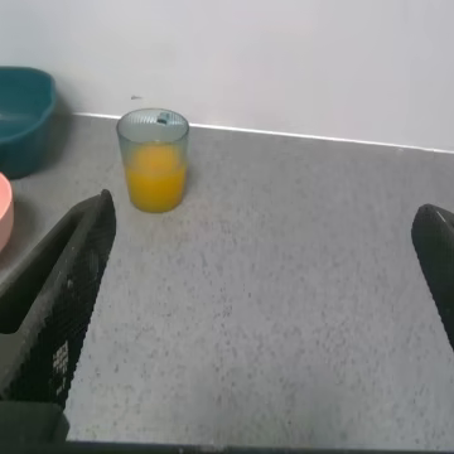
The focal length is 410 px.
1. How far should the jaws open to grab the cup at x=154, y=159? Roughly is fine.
The cup at x=154, y=159: about 7 centimeters.
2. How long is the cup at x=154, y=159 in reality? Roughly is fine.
About 13 centimeters, I think.
